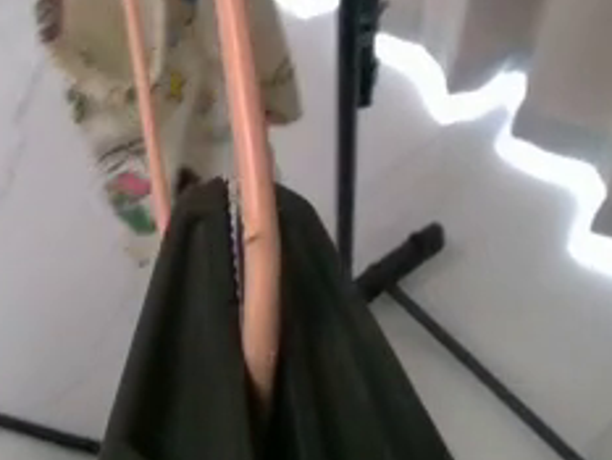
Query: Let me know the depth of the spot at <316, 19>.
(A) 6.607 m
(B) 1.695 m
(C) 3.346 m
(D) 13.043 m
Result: B
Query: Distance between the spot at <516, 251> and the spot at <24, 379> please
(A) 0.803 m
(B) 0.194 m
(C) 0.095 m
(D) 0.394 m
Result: A
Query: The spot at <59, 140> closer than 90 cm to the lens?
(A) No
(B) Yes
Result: A
